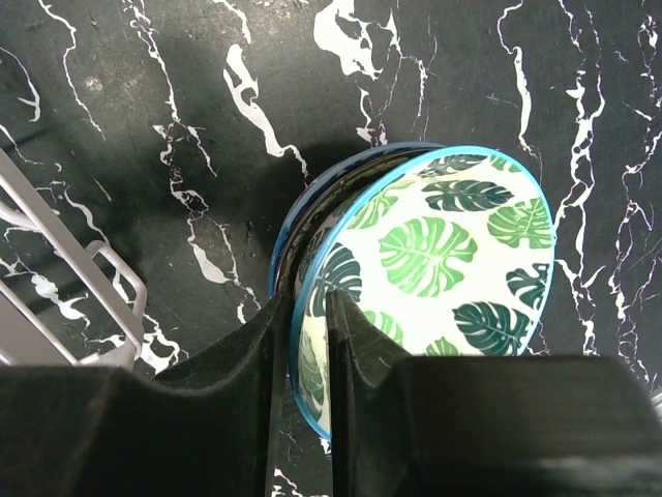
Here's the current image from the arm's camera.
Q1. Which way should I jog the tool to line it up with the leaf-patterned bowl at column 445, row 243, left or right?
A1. I'm going with right.

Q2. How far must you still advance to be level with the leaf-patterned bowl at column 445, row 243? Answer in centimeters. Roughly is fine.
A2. 4cm.

